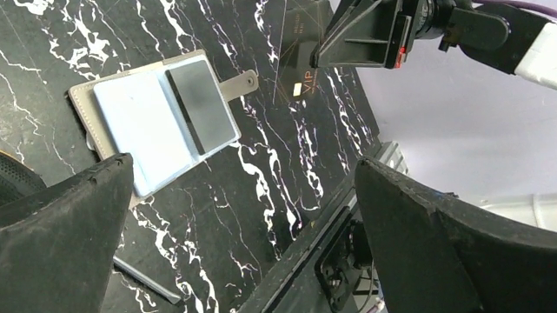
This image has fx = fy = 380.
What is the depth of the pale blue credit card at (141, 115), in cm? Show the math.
Real size ≈ 9.4 cm
Edges: (124, 77), (170, 180)
Size in the image = √((170 − 124)² + (180 − 77)²) = 113 px
Distance = focal length × real size / size in the image = 380 × 9.4 / 113 = 31.6 cm
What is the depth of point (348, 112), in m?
0.64
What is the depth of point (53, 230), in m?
0.09
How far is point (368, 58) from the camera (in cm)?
35.9
